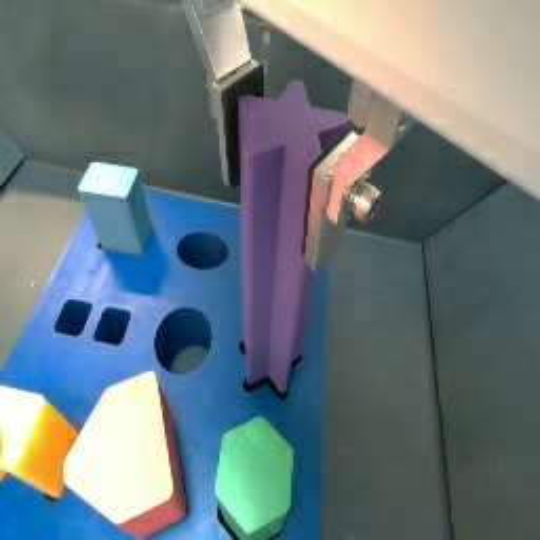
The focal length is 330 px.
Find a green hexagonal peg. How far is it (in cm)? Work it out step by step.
Pixel: (254, 475)
Opposite edges: (216, 477), (292, 477)
Apparent size = 292 - 216 = 76 px
True size ~ 3.7 cm
Depth = focal length * true size / apparent size = 330 * 3.7 / 76 = 16.1 cm
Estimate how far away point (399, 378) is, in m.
0.29
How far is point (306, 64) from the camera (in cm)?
30.5
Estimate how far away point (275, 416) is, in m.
0.22
